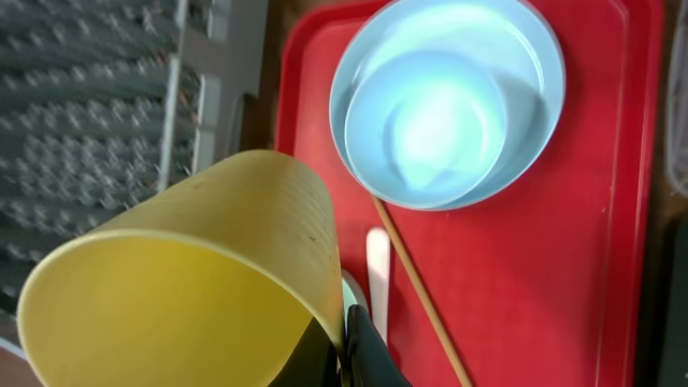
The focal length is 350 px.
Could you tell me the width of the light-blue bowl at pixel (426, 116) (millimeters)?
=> 126
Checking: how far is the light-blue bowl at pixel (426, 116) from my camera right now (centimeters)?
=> 30.1
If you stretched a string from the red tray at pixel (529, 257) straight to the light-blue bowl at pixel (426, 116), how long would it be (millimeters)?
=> 140
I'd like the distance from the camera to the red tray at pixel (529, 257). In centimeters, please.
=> 26.7
